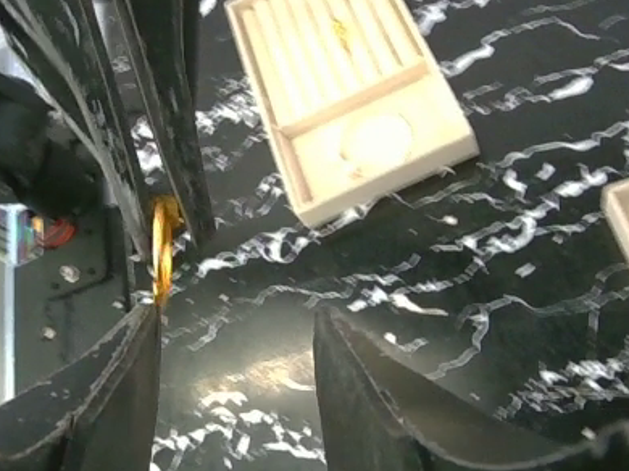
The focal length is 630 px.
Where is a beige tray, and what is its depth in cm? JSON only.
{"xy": [363, 120], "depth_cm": 48.6}
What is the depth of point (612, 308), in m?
0.368
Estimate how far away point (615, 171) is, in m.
0.396
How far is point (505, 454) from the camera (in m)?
0.065
